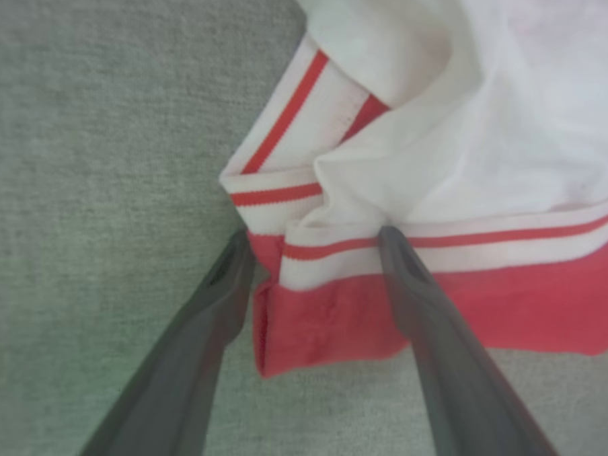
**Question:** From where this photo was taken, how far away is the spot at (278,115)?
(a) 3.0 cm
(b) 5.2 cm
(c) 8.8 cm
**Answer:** (c)

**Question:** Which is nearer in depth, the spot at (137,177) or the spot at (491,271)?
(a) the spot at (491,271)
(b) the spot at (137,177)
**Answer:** (b)

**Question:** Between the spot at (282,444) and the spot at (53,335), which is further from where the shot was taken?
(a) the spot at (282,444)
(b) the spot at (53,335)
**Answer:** (a)

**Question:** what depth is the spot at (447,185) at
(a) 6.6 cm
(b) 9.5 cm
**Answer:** (b)

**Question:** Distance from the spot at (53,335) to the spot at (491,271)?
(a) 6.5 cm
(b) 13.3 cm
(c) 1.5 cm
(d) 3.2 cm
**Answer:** (b)

